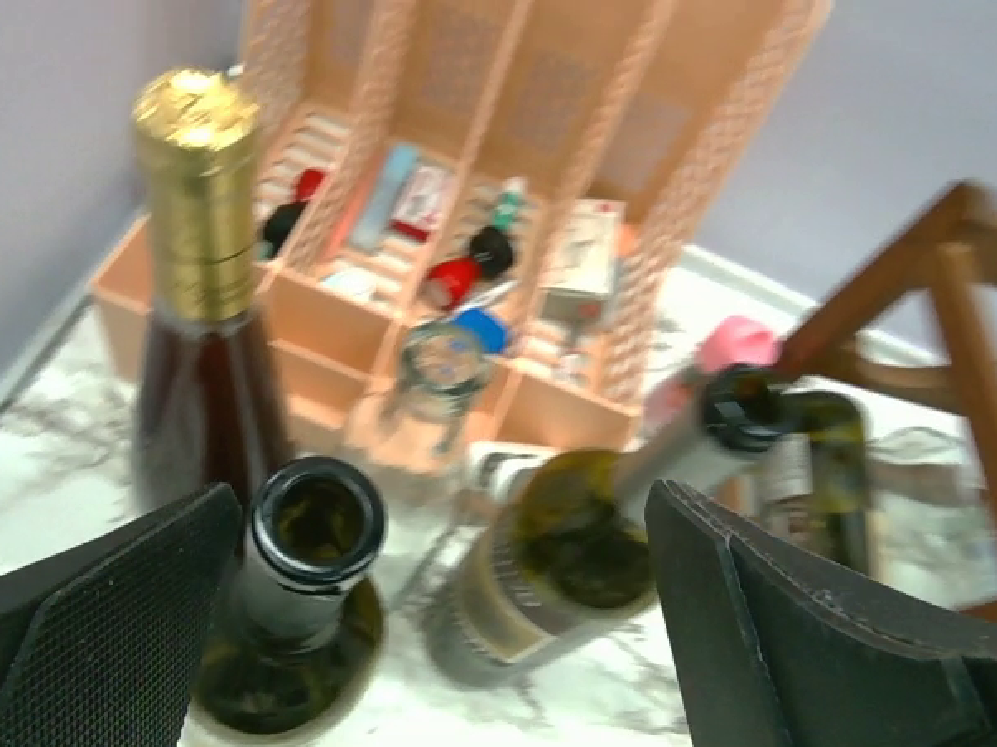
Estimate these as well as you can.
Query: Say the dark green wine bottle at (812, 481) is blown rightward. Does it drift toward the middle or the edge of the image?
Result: the edge
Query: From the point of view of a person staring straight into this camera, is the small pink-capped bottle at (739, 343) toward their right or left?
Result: left
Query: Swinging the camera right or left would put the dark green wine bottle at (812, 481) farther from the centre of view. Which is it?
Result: left
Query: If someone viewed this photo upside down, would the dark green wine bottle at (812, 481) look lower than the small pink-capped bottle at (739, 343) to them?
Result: no
